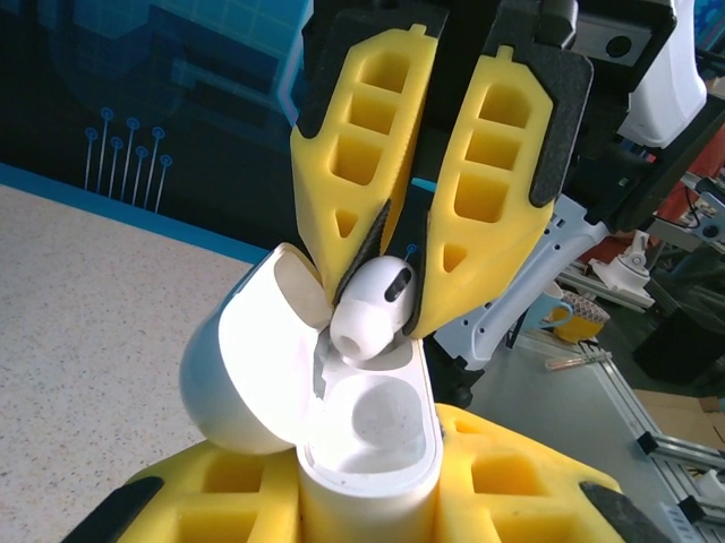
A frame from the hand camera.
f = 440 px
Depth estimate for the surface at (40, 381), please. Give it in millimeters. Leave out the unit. 422
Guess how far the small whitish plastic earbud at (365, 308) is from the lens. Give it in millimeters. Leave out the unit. 84
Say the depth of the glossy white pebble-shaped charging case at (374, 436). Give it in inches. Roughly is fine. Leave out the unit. 3
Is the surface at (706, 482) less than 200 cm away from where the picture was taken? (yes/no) yes
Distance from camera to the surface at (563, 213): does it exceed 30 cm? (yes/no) yes
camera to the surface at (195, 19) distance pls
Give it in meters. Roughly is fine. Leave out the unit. 0.58
